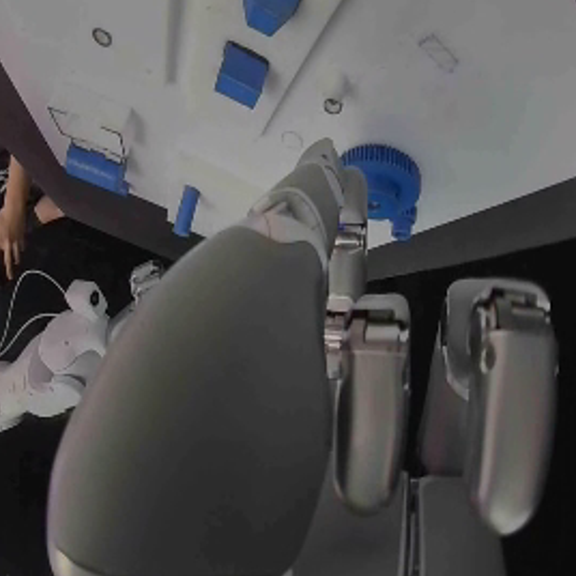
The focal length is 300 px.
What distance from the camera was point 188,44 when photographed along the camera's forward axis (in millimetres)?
127

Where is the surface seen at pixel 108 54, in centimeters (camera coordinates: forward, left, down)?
(12.6, 10.2, -10.9)

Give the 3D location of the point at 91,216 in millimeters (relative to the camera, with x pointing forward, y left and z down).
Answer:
(522, 417, -121)

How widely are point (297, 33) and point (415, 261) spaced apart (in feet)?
0.873

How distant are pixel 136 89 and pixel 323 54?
0.418 ft

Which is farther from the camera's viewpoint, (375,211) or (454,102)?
(375,211)

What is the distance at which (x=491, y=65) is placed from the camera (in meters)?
0.100

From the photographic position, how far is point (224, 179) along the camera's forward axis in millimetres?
233

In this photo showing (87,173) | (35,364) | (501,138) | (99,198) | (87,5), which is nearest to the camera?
(87,5)

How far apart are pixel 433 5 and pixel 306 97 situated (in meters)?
0.077

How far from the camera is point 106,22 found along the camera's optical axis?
0.348ft

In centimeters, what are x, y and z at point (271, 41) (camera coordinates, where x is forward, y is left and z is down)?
(11.0, 0.5, -8.6)

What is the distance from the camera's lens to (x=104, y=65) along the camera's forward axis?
141mm

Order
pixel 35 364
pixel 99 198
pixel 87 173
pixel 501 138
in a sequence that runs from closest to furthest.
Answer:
pixel 501 138
pixel 87 173
pixel 35 364
pixel 99 198

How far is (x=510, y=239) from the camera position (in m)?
0.222

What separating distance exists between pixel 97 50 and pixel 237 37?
92mm

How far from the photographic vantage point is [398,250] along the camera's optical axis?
0.307 meters

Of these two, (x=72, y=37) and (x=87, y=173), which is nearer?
(x=72, y=37)

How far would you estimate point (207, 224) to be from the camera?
0.322 meters

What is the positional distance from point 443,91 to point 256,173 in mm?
146

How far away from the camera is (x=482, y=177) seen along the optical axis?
164 millimetres

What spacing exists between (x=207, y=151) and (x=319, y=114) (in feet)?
0.326

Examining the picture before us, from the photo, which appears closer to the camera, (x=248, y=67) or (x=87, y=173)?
(x=248, y=67)
